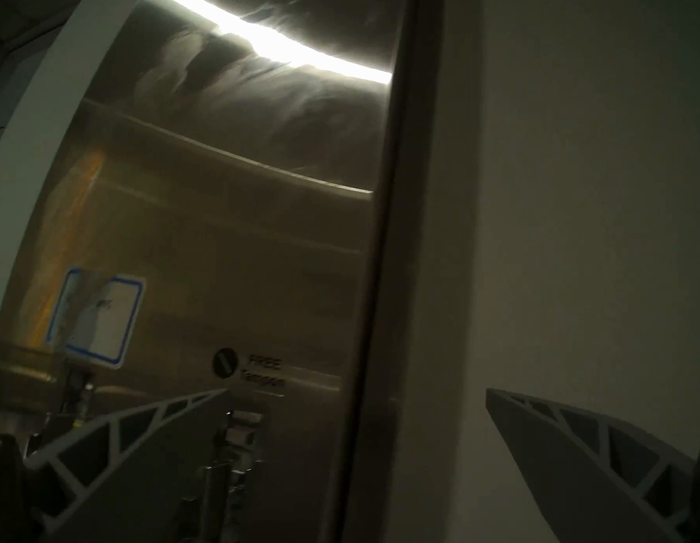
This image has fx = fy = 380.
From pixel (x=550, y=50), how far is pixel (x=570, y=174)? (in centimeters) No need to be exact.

12

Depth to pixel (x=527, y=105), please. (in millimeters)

264

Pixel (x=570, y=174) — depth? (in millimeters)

240

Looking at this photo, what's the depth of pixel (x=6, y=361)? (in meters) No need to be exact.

0.25

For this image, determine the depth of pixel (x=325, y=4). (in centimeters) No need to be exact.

28

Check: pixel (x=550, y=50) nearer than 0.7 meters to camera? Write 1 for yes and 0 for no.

1

